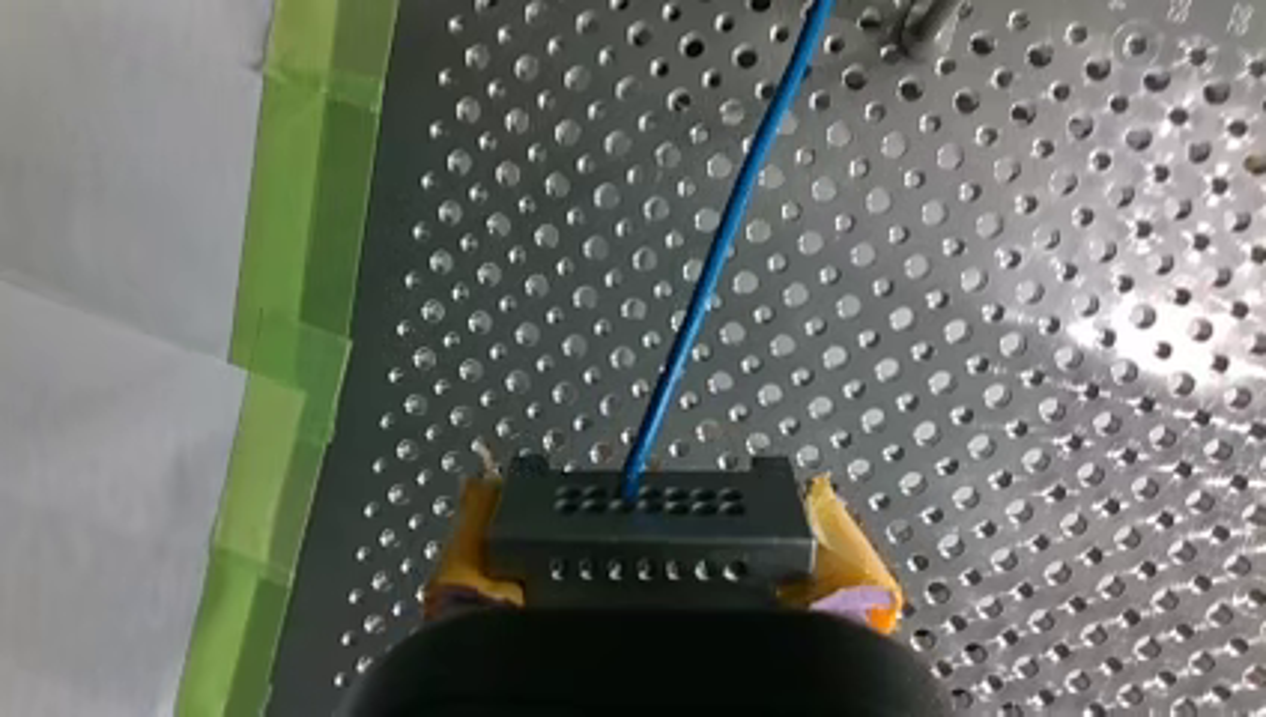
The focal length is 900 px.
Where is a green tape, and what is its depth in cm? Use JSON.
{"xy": [332, 34], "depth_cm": 35.2}
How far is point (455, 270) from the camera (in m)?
0.359
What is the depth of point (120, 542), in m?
0.408
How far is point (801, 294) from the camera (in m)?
0.341
